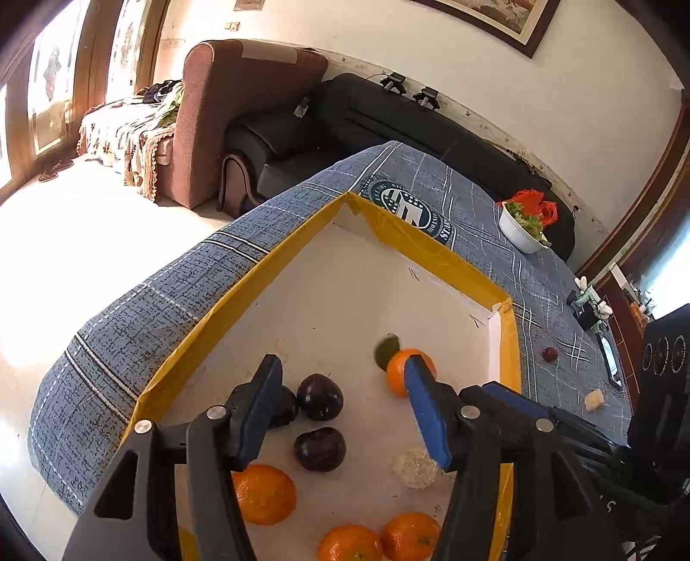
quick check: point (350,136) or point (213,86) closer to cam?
Point (213,86) is nearer.
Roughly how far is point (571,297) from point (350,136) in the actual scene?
Somewhere around 52.0 inches.
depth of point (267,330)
Its depth is about 7.0 inches.
